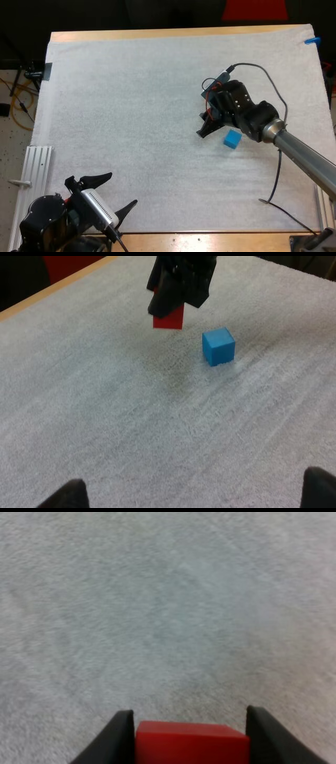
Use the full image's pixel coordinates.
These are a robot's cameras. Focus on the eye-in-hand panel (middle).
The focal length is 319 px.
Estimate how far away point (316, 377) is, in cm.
42.7
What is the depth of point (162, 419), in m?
0.409
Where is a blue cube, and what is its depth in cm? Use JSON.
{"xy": [219, 347], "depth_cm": 42.6}
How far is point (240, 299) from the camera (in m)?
0.547
